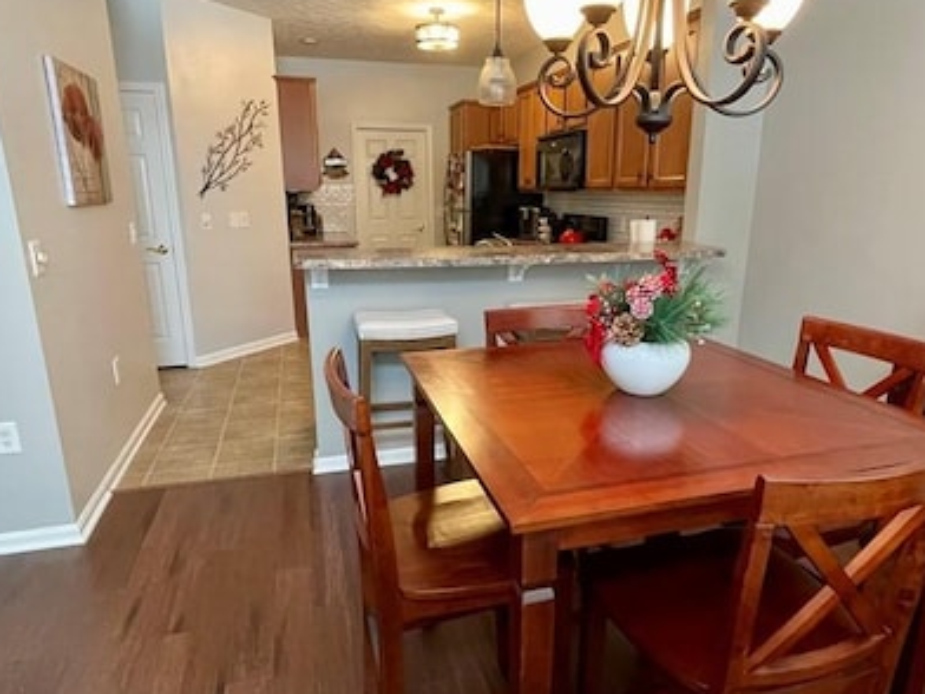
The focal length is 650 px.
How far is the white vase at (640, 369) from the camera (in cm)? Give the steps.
Opposite edges: (599, 362), (691, 359)
True span ≈ 22.1 cm
Apparent span = √((691 - 599)² + (362 - 359)²) = 92 px
Depth = focal length × true span / apparent span = 650 × 22.1 / 92 = 156.1 cm
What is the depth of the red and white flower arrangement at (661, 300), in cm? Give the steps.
Opposite edges: (585, 317), (718, 292)
True span ≈ 31.9 cm
Apparent span = √((718 - 585)² + (317 - 292)²) = 135 px
Depth = focal length × true span / apparent span = 650 × 31.9 / 135 = 153.6 cm
